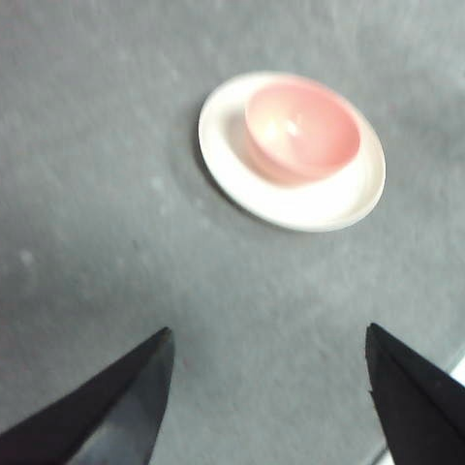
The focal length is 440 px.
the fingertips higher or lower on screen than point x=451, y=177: lower
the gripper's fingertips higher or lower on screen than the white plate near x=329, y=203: lower
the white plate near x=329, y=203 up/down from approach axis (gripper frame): 6cm down
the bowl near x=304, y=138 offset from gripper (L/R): 4cm to the right
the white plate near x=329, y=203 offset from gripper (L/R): 6cm to the right
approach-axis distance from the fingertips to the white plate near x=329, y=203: 33cm
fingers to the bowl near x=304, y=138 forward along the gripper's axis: 38cm
